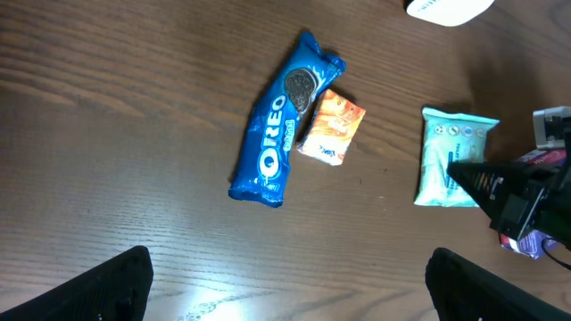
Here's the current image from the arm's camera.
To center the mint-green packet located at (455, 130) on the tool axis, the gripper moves 21 centimeters to the right and 6 centimeters down.
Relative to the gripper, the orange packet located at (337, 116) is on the right.
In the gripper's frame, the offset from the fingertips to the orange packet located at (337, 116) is 5 centimeters to the right, 2 centimeters down and 23 centimeters forward.
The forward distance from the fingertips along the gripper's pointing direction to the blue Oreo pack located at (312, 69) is 25 centimeters.
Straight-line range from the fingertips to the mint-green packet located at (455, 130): 36 centimeters.
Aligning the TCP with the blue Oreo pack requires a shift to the right.
